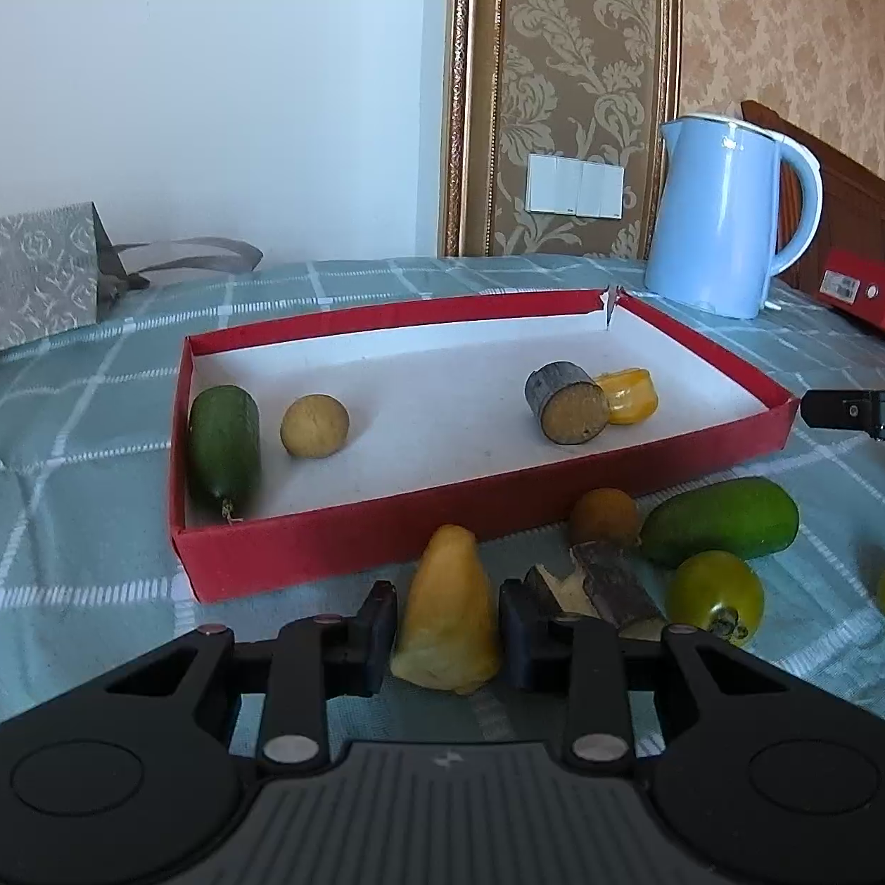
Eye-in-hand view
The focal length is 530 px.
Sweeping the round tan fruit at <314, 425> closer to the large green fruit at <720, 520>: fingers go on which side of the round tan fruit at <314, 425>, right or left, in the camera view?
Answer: left
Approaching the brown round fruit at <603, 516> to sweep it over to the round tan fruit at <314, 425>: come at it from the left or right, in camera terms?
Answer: right
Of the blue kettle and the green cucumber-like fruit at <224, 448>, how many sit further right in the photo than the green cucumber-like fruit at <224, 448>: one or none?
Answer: one
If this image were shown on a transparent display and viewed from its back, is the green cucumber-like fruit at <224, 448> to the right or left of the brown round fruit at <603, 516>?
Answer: right
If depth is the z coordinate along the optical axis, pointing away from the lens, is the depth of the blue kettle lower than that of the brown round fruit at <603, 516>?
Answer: no
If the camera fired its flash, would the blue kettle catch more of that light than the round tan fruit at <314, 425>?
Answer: no
